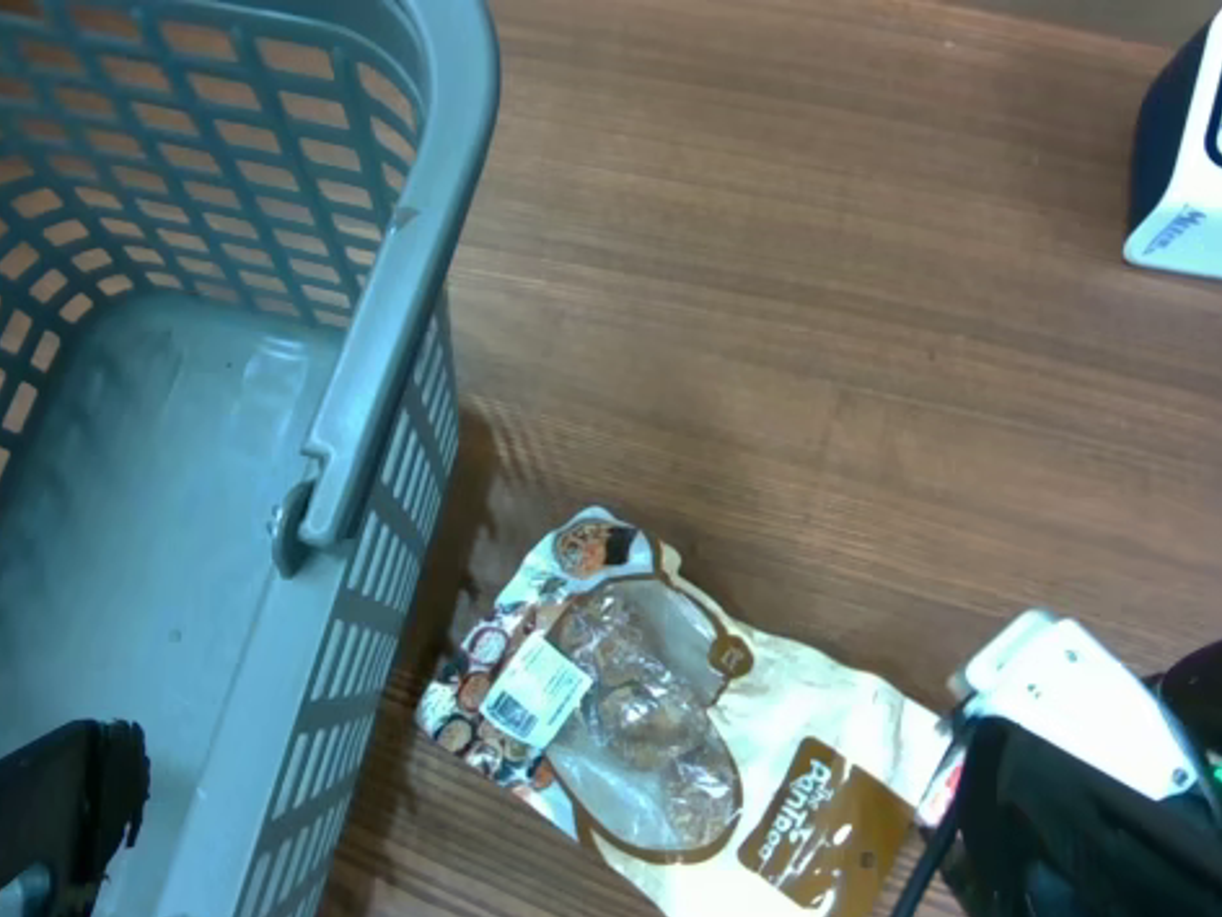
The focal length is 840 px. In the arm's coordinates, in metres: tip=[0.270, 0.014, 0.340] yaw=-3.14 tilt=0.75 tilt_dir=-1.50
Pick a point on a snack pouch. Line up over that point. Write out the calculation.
Snack pouch: at (728, 760)
Where the gripper would land: (577, 731)
Offset right in the picture ~ 0.073 m
Offset up in the picture ~ -0.013 m
Picture right, in the arm's axes = (cos(yaw), sin(yaw)) = (cos(-3.14), sin(-3.14)) = (-1.000, -0.002)
Picture up, in the arm's axes = (-sin(yaw), cos(yaw)) = (0.002, -1.000)
Move = offset right * picture right + offset up * picture up = 0.073 * (-1.000, -0.002) + (-0.013) * (0.002, -1.000) = (-0.073, 0.013) m
Goal = tip + move = (0.270, 0.014) + (-0.073, 0.013) = (0.197, 0.027) m
Length of the move = sqrt((-0.073)**2 + 0.013**2) = 0.074 m
Lined up already (within 0.02 m)? 0.074 >= 0.02, so no
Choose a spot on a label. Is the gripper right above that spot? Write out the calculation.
Label: at (537, 690)
Where the gripper would land: (577, 731)
Offset right in the picture ~ -0.020 m
Offset up in the picture ~ 0.019 m
Picture right, in the arm's axes = (cos(yaw), sin(yaw)) = (cos(-3.14), sin(-3.14)) = (-1.000, -0.002)
Picture up, in the arm's axes = (-sin(yaw), cos(yaw)) = (0.002, -1.000)
Move = offset right * picture right + offset up * picture up = -0.020 * (-1.000, -0.002) + 0.019 * (0.002, -1.000) = (0.020, -0.019) m
Goal = tip + move = (0.270, 0.014) + (0.020, -0.019) = (0.290, -0.005) m
Length of the move = sqrt(0.020**2 + (-0.019)**2) = 0.028 m
Lined up (within 0.02 m)? 0.028 >= 0.02, so no
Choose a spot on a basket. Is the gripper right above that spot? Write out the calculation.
Basket: at (89, 211)
Where the gripper would land: (577, 731)
Offset right in the picture ~ -0.238 m
Offset up in the picture ~ 0.240 m
Picture right, in the arm's axes = (cos(yaw), sin(yaw)) = (cos(-3.14), sin(-3.14)) = (-1.000, -0.002)
Picture up, in the arm's axes = (-sin(yaw), cos(yaw)) = (0.002, -1.000)
Move = offset right * picture right + offset up * picture up = -0.238 * (-1.000, -0.002) + 0.240 * (0.002, -1.000) = (0.238, -0.240) m
Goal = tip + move = (0.270, 0.014) + (0.238, -0.240) = (0.508, -0.226) m
Length of the move = sqrt(0.238**2 + (-0.240)**2) = 0.338 m
Lined up (within 0.02 m)? 0.338 >= 0.02, so no
